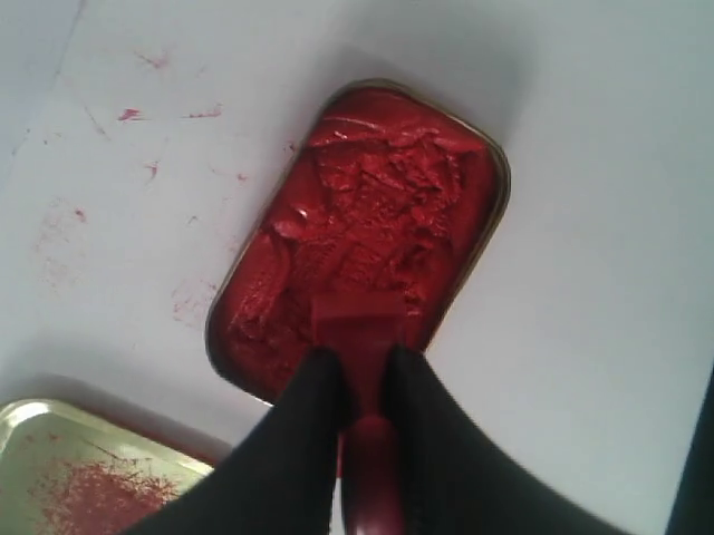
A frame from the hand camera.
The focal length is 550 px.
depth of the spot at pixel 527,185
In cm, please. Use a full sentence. The spot at pixel 527,185 has a depth from the camera of 23.6cm.
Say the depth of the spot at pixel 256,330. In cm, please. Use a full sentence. From where the picture was taken, the spot at pixel 256,330 is about 21.8cm away.
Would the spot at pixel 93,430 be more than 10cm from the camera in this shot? yes
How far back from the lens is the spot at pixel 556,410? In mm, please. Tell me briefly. The depth of the spot at pixel 556,410 is 246mm.
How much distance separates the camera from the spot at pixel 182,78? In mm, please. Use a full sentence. The spot at pixel 182,78 has a depth from the camera of 221mm.
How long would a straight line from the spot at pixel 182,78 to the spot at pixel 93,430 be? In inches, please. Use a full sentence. Measured in 3D, the distance from the spot at pixel 182,78 to the spot at pixel 93,430 is 5.8in.
